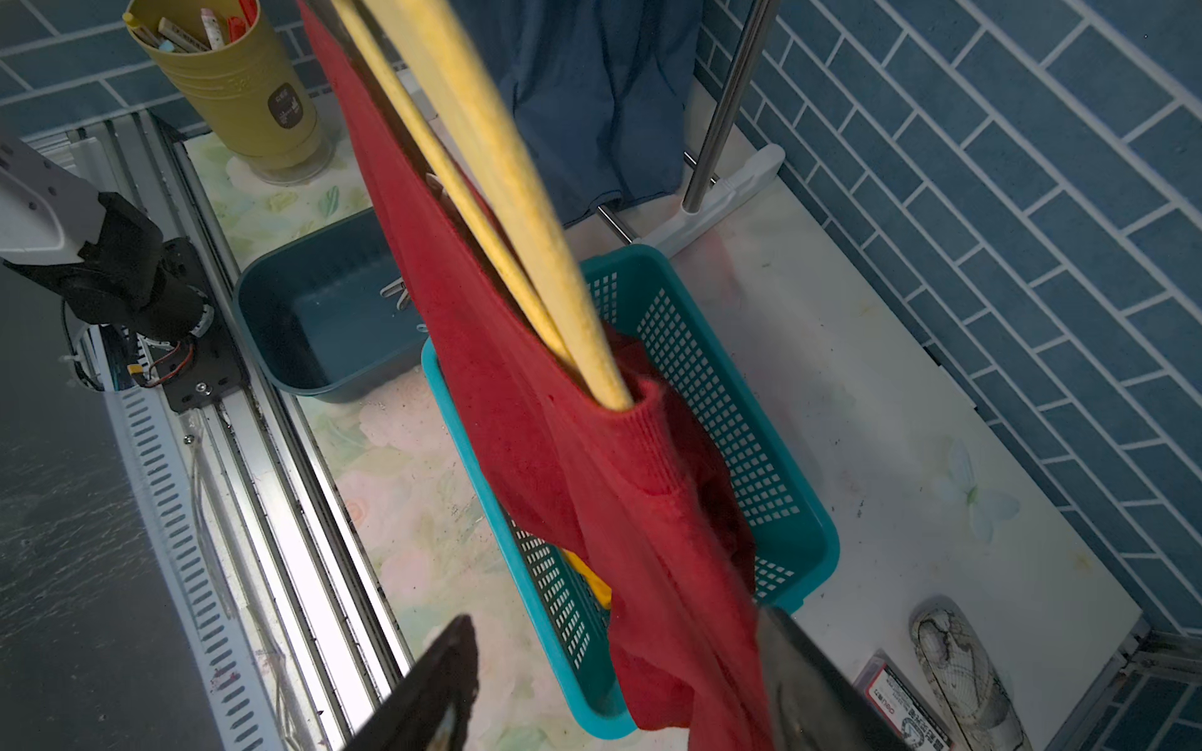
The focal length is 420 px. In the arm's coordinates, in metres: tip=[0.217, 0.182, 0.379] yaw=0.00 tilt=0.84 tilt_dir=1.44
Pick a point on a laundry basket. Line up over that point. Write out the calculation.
Laundry basket: pixel (640, 298)
Where the gripper would land: (562, 580)
Error right in the image ≈ 0.078 m
Error up in the image ≈ 0.280 m
Image right, in the arm's axes = (cos(yaw), sin(yaw)) = (cos(0.00), sin(0.00)) = (1.000, 0.000)
Image up, in the arm's axes = (-sin(yaw), cos(yaw)) = (0.000, 1.000)
Move = error right × image right + error up × image up = 0.078 × (1.000, 0.000) + 0.280 × (0.000, 1.000) = (0.078, 0.280) m
New position = tip + move = (0.217, 0.182) + (0.078, 0.280) = (0.295, 0.462) m
Distance to move = √(0.078² + 0.280²) = 0.291 m
Lined up to begin with (within 0.02 m)? 0.291 ≥ 0.02, so no
